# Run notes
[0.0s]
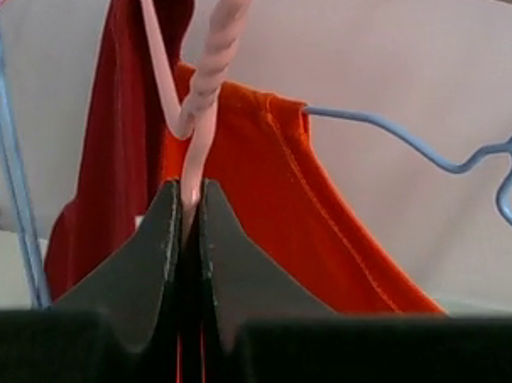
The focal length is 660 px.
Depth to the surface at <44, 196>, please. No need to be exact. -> 27 in
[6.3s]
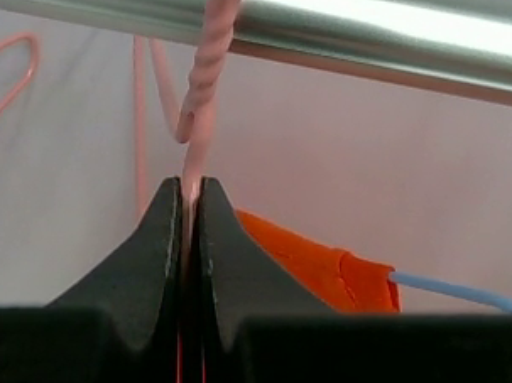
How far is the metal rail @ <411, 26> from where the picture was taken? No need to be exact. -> 5 in
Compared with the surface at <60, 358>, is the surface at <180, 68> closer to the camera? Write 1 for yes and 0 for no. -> 0
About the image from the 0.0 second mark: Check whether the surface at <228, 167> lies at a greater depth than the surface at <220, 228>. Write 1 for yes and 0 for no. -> 1
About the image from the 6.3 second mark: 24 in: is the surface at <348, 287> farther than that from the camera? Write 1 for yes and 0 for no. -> 0
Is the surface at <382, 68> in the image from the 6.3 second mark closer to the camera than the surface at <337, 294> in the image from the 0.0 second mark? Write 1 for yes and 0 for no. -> 1
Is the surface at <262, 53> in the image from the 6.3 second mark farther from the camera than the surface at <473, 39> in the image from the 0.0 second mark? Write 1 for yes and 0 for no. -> 0
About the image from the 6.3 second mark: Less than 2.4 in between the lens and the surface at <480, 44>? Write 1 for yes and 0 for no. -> 0
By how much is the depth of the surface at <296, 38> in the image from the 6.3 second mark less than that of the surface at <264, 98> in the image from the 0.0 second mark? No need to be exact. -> 9 in
